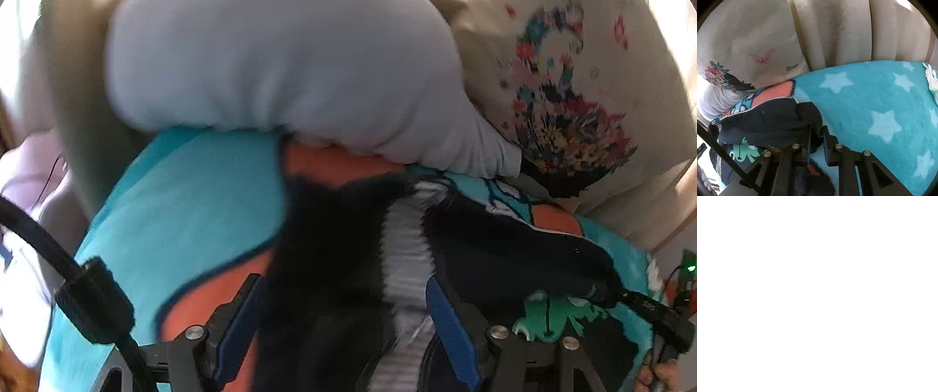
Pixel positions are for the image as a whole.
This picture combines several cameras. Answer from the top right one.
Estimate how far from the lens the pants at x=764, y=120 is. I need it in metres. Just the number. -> 0.143
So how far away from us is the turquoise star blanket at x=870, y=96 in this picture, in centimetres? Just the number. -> 13.2
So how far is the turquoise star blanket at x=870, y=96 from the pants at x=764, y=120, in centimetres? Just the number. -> 18.3
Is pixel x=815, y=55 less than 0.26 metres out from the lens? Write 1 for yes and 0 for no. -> 1
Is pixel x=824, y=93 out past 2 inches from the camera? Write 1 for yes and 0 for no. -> 1
